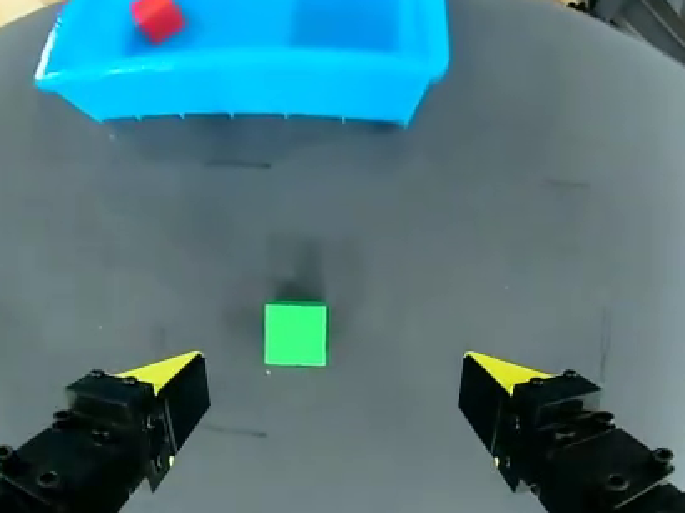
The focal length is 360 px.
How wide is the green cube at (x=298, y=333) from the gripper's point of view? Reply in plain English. 2.9 cm
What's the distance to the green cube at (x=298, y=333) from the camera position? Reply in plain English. 15.7 cm, roughly.
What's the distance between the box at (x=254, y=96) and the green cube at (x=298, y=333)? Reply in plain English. 12.3 cm
